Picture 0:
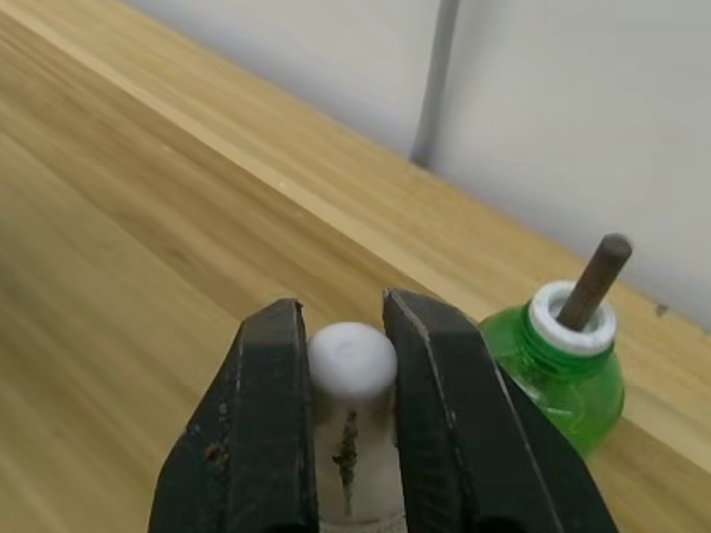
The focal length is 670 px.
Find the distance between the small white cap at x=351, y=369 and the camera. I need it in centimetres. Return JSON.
{"estimate_cm": 8.8}
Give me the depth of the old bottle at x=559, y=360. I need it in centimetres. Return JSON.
{"estimate_cm": 16.8}
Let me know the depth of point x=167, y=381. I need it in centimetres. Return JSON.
{"estimate_cm": 19.7}
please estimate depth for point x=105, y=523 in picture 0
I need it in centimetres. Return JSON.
{"estimate_cm": 16.7}
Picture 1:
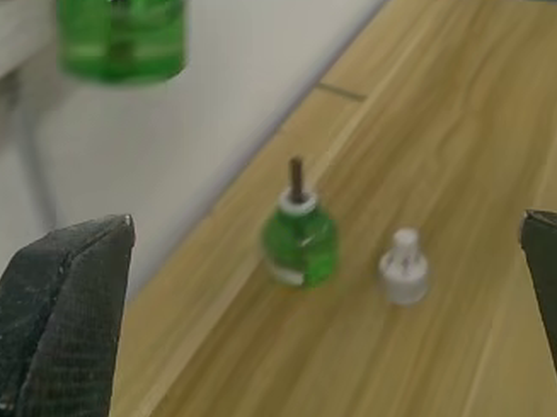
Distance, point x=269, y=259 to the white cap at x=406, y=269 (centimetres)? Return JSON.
{"estimate_cm": 7.5}
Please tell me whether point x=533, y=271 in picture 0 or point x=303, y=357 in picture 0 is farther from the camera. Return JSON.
{"estimate": "point x=533, y=271 in picture 0"}
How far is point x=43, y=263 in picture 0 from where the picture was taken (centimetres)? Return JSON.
{"estimate_cm": 22.1}
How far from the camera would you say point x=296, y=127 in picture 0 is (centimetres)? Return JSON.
{"estimate_cm": 29.2}
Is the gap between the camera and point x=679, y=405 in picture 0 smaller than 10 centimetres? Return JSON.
{"estimate": false}
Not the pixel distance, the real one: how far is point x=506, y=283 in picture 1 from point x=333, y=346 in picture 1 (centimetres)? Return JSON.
{"estimate_cm": 10.4}
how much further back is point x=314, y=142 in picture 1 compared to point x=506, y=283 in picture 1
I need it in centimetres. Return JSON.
{"estimate_cm": 11.5}
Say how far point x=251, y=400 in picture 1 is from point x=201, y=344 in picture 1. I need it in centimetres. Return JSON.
{"estimate_cm": 4.5}
